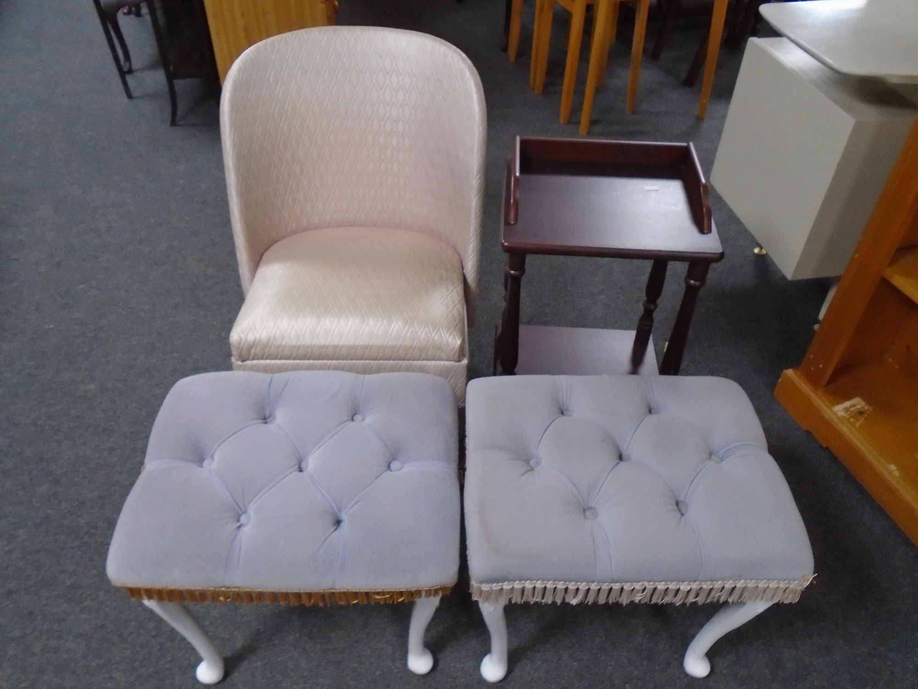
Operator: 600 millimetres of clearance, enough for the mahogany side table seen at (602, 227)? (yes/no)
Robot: yes
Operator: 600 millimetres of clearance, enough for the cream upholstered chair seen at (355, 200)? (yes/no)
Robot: yes
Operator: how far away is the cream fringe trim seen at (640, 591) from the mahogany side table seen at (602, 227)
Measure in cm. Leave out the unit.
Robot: 60.0
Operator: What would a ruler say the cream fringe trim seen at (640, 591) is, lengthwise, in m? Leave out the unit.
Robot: 0.476
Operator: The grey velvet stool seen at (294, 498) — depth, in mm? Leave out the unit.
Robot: 1400
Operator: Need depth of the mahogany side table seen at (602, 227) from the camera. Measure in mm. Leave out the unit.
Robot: 1603
